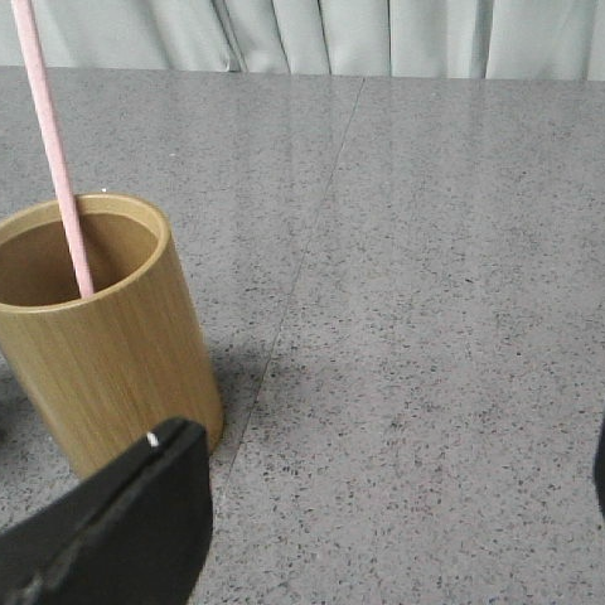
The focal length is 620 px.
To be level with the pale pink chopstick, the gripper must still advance 179 millimeters.
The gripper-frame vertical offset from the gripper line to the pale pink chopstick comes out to 19 millimeters up.
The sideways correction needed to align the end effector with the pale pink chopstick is 149 millimeters to the left.
